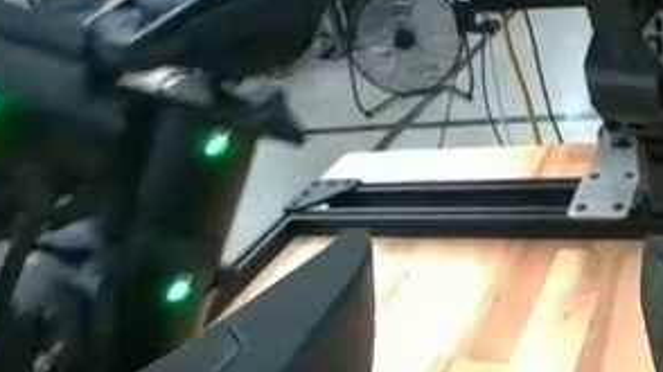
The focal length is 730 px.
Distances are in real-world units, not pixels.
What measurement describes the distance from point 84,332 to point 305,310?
235 millimetres

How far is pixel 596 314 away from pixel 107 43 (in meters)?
0.377

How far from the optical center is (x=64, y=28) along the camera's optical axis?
27.9 cm

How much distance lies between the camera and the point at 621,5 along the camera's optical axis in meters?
0.462

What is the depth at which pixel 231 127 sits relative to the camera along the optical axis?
30.0 cm

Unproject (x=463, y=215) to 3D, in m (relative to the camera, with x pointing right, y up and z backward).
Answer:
(0.121, -0.026, -0.655)

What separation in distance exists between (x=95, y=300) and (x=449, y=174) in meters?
0.512

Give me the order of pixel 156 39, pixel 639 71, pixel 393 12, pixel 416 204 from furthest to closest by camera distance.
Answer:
pixel 393 12 → pixel 416 204 → pixel 639 71 → pixel 156 39

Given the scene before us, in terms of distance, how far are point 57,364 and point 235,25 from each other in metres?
0.143

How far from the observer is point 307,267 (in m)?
0.096

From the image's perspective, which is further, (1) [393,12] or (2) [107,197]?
(1) [393,12]

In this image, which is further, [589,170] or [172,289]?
[589,170]

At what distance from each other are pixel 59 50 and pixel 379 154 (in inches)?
23.66

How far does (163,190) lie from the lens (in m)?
0.292

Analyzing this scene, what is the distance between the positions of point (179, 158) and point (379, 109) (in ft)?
10.052

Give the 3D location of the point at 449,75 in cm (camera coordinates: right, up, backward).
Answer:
(55.4, 51.3, -332.7)

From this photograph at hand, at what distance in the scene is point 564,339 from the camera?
1.606ft

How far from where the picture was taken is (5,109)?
10.12 inches

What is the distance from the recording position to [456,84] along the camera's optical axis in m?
3.303

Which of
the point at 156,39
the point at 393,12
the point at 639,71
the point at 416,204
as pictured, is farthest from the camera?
the point at 393,12

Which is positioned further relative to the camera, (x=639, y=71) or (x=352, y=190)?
(x=352, y=190)

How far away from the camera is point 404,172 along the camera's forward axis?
0.791 meters

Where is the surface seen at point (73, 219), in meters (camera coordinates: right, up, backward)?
(-0.094, -0.012, -0.291)
